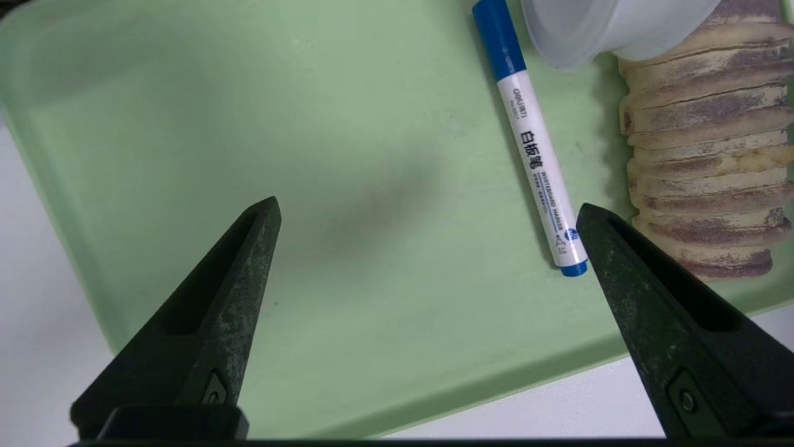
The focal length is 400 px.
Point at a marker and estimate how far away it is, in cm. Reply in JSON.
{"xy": [561, 238], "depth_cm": 20.3}
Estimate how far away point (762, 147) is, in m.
0.172
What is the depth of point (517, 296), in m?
0.221
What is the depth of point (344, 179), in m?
0.213
